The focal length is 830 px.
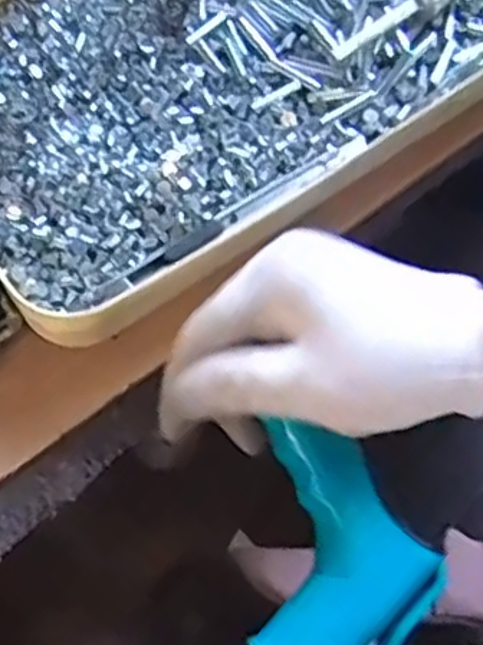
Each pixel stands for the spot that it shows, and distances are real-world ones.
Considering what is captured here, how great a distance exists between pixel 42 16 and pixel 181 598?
574 mm

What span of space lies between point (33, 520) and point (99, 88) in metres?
0.212

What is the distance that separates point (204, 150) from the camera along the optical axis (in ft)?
1.219

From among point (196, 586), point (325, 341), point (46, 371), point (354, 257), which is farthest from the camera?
point (196, 586)

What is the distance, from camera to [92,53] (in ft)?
1.376

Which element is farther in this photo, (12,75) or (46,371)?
(12,75)

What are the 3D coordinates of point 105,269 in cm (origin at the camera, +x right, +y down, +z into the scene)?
(-5.7, -2.2, 34.0)

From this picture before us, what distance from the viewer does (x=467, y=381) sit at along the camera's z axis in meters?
0.298

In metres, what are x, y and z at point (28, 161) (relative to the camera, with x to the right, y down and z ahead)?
(-0.097, -0.073, 0.364)

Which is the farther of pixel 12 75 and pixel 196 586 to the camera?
pixel 196 586

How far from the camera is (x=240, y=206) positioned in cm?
35.2

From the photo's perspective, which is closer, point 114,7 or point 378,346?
point 378,346

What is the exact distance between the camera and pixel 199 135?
0.378 m

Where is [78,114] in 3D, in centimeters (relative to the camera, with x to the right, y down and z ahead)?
(-8.0, -10.2, 39.6)

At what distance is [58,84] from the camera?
411mm

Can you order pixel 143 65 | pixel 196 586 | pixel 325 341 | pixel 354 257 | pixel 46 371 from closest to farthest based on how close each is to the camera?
1. pixel 325 341
2. pixel 354 257
3. pixel 46 371
4. pixel 143 65
5. pixel 196 586

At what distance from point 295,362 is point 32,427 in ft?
0.412

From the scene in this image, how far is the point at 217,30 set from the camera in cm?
41.2

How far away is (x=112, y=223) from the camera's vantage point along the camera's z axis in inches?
13.75

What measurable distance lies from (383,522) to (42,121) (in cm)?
23.9

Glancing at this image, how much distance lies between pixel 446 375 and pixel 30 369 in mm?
175

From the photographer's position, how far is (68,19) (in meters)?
0.435

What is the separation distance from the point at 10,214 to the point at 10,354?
0.062 metres
